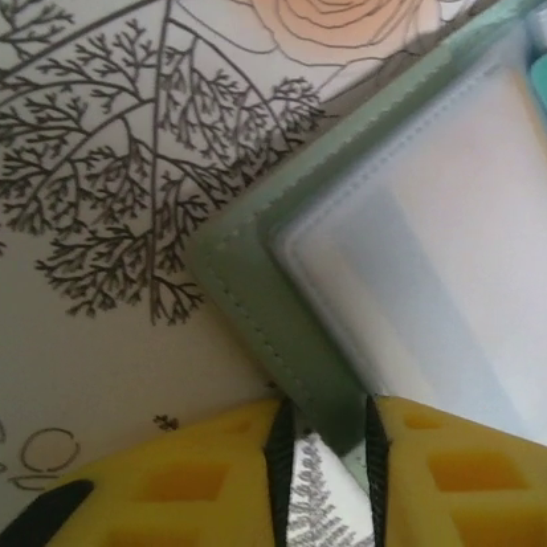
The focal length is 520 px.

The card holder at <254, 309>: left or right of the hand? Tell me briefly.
left
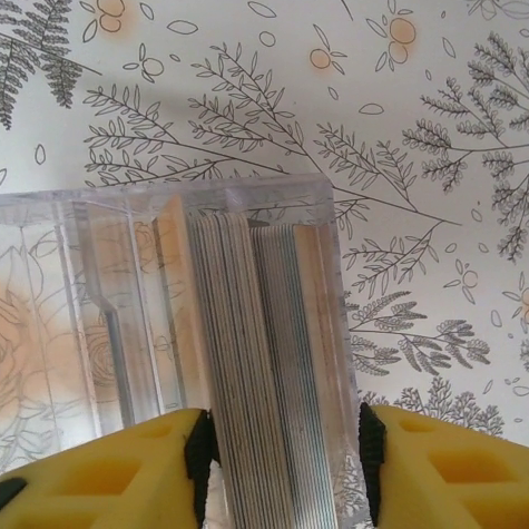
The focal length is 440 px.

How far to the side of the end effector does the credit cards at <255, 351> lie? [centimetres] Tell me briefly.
It's 0.7 cm left.
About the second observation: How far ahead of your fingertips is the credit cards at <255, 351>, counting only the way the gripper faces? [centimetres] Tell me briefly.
Estimated 1.6 cm.
